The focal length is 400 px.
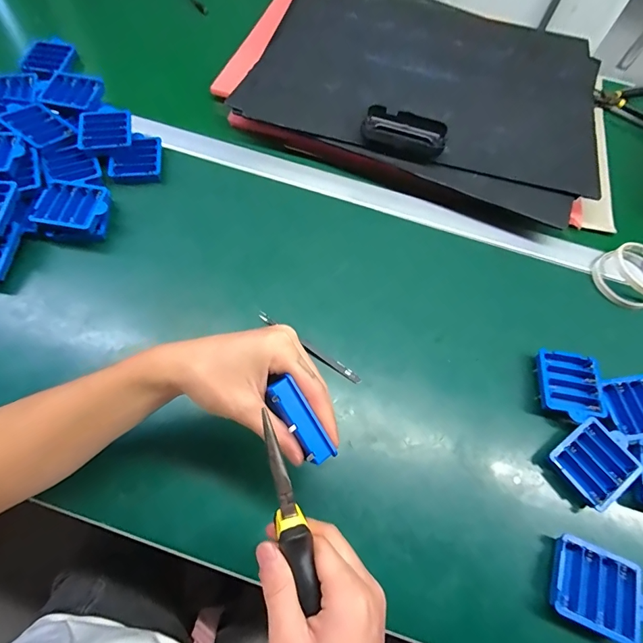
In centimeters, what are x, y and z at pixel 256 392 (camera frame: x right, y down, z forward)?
(-4.5, 4.9, 27.4)

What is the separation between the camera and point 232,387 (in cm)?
27.2

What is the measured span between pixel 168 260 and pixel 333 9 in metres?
0.505

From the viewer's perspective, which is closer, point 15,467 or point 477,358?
point 15,467

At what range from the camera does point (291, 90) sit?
0.551 metres

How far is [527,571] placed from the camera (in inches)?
14.58

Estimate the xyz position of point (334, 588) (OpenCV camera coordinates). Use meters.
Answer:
(0.008, 0.154, 0.228)

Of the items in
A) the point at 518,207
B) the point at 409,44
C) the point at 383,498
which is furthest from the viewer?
the point at 409,44

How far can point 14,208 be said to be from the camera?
0.451 m

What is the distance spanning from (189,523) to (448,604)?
23.9 cm

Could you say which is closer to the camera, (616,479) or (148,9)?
(616,479)

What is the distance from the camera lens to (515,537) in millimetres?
378

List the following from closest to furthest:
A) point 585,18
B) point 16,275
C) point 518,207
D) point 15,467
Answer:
point 15,467 < point 16,275 < point 518,207 < point 585,18

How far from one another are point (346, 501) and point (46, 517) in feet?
1.897

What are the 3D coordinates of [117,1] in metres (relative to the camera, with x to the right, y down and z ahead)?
(-0.464, -0.729, 0.900)

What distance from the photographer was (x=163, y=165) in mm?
533

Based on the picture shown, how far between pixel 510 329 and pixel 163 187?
477mm

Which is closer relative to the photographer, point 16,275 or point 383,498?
point 383,498

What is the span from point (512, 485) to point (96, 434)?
38.4 cm

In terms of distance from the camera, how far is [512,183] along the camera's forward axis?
51.2 centimetres

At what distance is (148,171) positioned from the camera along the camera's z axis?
0.523m

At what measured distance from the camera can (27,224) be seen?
0.460 m

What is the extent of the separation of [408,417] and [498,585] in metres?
0.166
